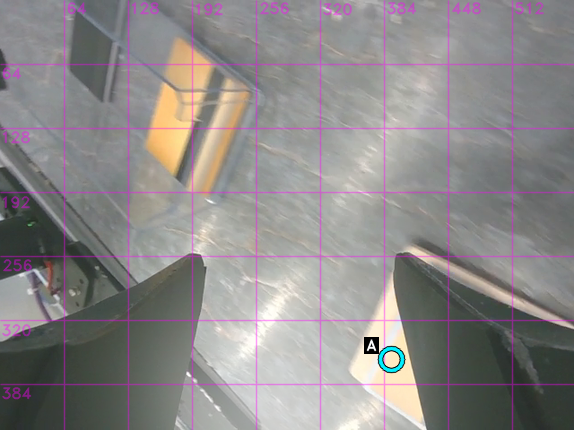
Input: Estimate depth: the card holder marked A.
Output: Roughly 223 mm.
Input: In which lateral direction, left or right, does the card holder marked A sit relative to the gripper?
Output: Right.
